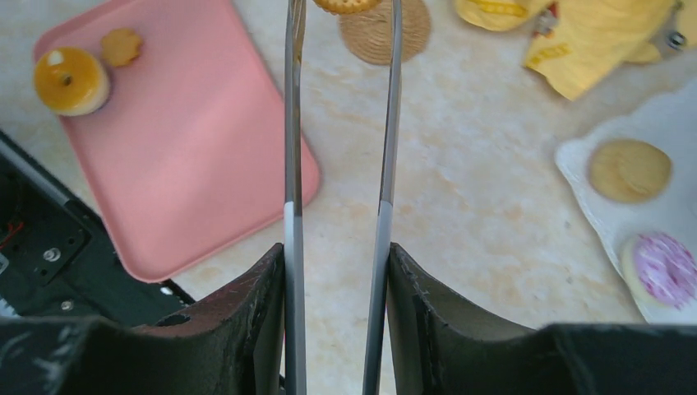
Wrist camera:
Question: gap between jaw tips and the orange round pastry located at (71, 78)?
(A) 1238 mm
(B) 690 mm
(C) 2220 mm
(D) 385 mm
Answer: (D) 385 mm

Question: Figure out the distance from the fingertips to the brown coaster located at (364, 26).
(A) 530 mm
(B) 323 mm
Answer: (B) 323 mm

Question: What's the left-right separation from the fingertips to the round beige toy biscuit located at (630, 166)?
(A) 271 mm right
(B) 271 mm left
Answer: (A) 271 mm right

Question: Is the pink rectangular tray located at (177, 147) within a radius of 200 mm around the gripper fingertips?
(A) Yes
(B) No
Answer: (B) No

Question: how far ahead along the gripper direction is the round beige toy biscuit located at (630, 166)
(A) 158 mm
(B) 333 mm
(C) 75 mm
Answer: (A) 158 mm

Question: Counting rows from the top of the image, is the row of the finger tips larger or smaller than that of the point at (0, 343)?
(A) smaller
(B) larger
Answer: (A) smaller

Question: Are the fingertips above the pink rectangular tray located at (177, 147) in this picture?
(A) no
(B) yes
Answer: (A) no

